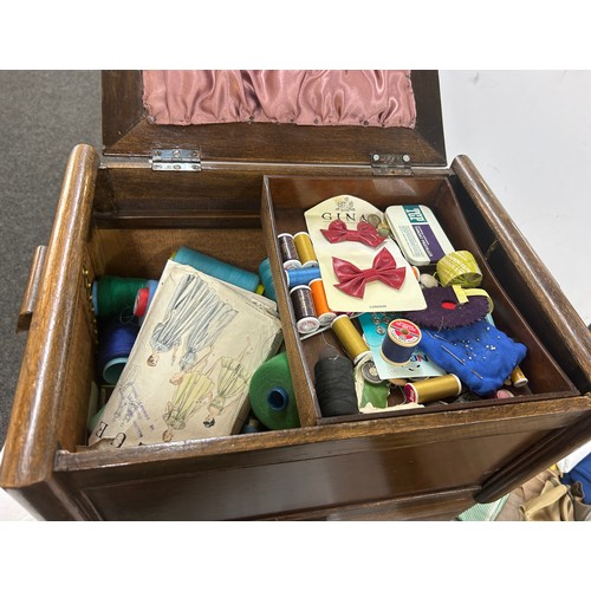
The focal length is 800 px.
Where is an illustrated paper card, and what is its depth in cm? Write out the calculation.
Position in the image: (190, 362)
Edges: (127, 445), (245, 291)
Size in pixels = √((245 - 127)² + (445 - 291)²) = 194 px
Physical size ≈ 18.0 cm
Depth = focal length × physical size / size in pixels = 800 × 18.0 / 194 = 74.2 cm
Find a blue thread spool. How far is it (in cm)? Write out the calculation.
Position in the image: (218, 268)
Edges: (176, 252), (258, 285)
Size in pixels = √((258 - 176)² + (285 - 252)²) = 88 px
Physical size ≈ 9.2 cm
Depth = focal length × physical size / size in pixels = 800 × 9.2 / 88 = 83.6 cm
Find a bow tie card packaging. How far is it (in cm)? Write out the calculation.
Position in the image: (359, 259)
Edges: (318, 203), (398, 311)
Size in pixels = √((398 - 318)² + (311 - 203)²) = 134 px
Physical size ≈ 12.5 cm
Depth = focal length × physical size / size in pixels = 800 × 12.5 / 134 = 74.6 cm
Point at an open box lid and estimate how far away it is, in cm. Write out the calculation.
Position in the image: (274, 136)
Edges: (104, 127), (442, 138)
Size in pixels = √((442 - 104)² + (138 - 127)²) = 338 px
Physical size ≈ 33.1 cm
Depth = focal length × physical size / size in pixels = 800 × 33.1 / 338 = 78.3 cm
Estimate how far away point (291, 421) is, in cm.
71.0
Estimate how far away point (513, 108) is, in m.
0.989
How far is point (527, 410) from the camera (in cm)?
63.4
